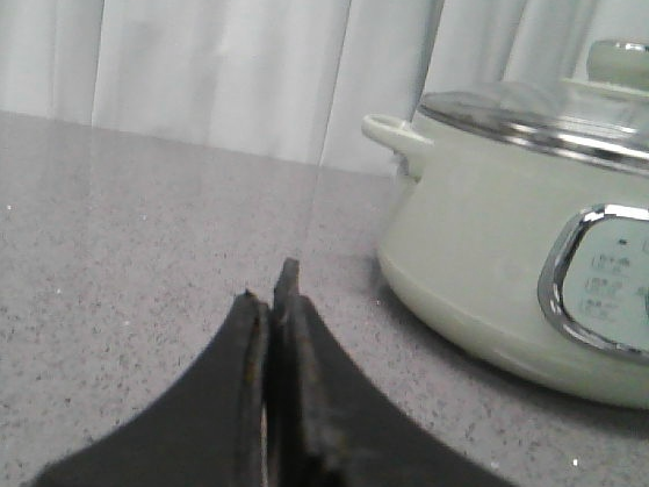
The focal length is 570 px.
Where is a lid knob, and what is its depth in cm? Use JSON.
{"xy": [617, 61], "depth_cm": 35.2}
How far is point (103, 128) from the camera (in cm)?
79.1
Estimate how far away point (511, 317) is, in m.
0.31
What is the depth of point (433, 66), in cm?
74.0
